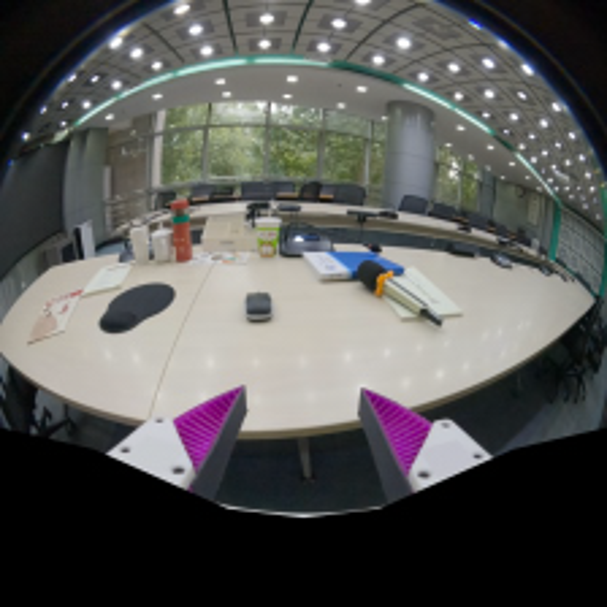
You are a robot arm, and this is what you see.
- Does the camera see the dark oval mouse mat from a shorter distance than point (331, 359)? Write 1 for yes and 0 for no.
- 0
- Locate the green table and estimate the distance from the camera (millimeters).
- not in the image
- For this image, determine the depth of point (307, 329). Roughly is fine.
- 463 mm
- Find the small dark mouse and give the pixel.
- (258, 307)
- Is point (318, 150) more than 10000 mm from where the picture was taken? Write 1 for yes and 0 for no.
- 0
